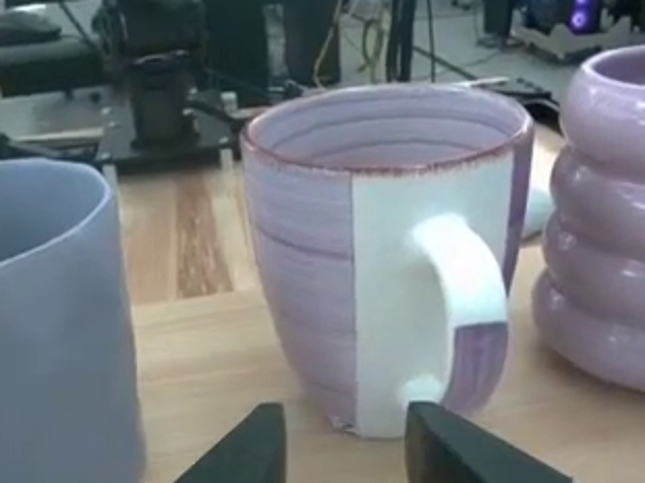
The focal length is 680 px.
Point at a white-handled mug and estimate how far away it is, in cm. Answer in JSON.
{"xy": [386, 274], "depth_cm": 17.9}
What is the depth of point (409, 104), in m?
0.227
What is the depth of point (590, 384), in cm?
24.8
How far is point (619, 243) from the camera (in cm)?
21.5
